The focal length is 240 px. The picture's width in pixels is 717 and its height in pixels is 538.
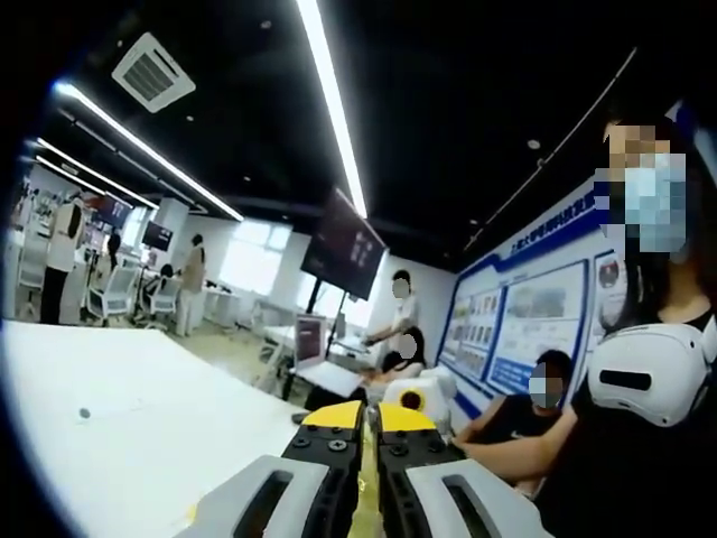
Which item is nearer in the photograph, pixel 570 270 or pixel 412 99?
pixel 570 270

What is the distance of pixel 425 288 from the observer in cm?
457.3

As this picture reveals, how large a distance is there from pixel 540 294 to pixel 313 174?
3242mm

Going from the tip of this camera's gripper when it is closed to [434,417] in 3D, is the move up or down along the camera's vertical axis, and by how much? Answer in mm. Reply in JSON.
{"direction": "down", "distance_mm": 75}

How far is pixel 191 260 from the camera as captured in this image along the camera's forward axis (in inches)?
108.13

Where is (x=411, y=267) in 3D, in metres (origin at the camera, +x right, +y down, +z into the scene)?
(0.804, -0.522, 4.698)

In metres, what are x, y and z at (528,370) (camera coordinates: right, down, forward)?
(1.227, 0.602, 1.499)

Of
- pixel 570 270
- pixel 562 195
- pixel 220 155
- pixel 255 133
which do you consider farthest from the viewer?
pixel 220 155

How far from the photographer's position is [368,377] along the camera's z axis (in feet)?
6.041

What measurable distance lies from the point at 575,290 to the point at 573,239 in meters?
0.437

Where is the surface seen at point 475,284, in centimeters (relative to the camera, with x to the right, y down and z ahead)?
(158.7, -14.2, 338.9)

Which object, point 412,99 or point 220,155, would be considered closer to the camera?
point 412,99

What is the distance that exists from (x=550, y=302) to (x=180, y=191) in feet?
22.480

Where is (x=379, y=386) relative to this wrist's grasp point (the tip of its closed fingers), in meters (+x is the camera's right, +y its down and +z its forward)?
(0.061, 0.644, 1.569)

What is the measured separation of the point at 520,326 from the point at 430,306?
2.645 meters

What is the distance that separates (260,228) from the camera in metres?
4.924

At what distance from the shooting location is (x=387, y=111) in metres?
1.704

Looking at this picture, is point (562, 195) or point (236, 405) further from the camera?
point (562, 195)

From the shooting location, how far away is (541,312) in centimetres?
157.1

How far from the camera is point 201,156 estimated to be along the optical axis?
2.697m

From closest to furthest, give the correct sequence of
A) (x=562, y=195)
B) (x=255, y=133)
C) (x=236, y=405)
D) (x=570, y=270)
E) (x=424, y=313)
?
1. (x=236, y=405)
2. (x=570, y=270)
3. (x=562, y=195)
4. (x=255, y=133)
5. (x=424, y=313)

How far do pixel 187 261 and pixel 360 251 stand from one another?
314.2cm

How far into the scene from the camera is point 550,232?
1650 mm

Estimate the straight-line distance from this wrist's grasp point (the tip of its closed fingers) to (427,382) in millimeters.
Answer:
127

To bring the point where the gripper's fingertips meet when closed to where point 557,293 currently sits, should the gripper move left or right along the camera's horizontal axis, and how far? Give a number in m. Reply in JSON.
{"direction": "right", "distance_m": 1.422}

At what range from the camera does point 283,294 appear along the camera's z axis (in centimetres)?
467.0

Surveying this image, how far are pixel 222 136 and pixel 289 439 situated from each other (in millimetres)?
3591
